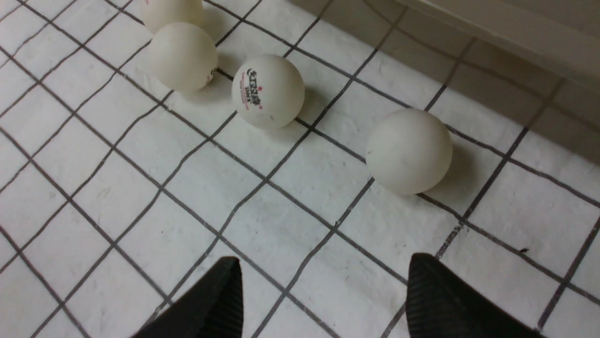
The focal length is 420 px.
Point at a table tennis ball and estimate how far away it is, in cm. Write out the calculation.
Pixel: (409, 144)
Opposite edges: (366, 151), (452, 151)
Size in the image = 452 - 366 = 86 px
Real size: about 3.8 cm
Depth = focal length * real size / size in the image = 420 * 3.8 / 86 = 18.6 cm
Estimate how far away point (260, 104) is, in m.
0.217
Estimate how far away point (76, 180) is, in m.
0.260
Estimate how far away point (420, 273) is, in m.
0.103
